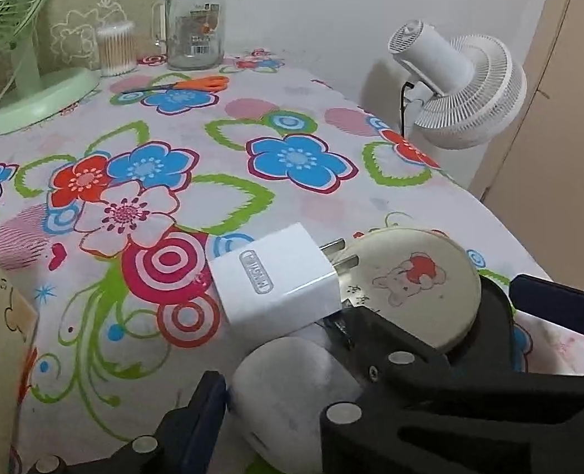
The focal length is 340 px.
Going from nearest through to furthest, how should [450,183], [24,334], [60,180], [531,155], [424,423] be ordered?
[424,423], [24,334], [60,180], [450,183], [531,155]

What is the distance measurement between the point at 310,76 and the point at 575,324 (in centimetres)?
40.0

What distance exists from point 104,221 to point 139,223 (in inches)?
0.99

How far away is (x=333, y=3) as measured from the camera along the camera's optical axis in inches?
21.69

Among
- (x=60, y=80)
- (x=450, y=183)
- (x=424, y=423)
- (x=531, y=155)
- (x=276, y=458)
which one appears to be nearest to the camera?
(x=424, y=423)

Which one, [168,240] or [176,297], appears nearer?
[176,297]

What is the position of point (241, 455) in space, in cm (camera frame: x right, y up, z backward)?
(-2.0, -8.1, -10.8)

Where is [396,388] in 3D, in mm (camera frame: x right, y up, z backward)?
(25, -35, -72)

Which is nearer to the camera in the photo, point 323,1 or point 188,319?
point 188,319

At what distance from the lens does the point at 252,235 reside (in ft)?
0.628

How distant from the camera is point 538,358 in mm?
149

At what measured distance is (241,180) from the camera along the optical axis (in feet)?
0.748

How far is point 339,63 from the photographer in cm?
65.8

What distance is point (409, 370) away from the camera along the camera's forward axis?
0.243ft

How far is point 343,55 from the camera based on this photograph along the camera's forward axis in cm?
65.1

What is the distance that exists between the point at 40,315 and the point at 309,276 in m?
0.139

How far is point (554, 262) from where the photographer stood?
90.6 centimetres

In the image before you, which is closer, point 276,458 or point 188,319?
point 276,458

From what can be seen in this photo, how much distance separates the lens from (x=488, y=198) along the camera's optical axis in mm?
1119

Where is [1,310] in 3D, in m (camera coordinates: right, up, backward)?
(-0.125, -0.025, -0.105)

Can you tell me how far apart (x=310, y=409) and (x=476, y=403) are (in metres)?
0.049

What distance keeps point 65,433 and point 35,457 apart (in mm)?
20

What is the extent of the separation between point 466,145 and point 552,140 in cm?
54.0
